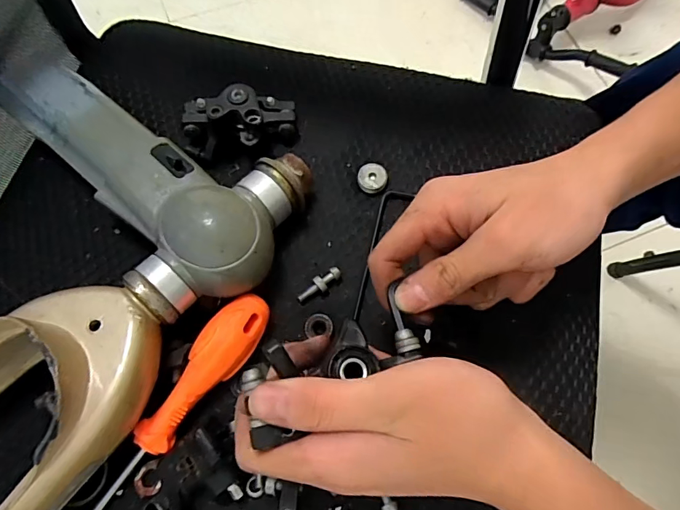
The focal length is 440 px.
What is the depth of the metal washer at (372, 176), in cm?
32.5
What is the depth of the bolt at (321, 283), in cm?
30.0
